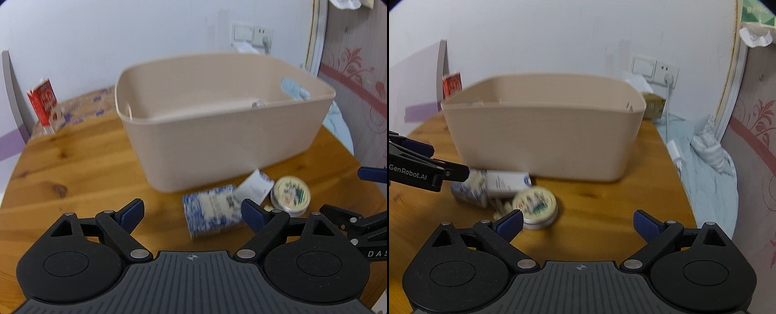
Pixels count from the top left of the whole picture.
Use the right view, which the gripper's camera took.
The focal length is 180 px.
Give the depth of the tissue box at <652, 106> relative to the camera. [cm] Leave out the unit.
44.9

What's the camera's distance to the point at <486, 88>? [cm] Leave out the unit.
31.4

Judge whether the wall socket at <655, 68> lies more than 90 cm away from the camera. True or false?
False

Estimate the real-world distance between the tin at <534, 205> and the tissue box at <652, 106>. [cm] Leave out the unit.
41.5

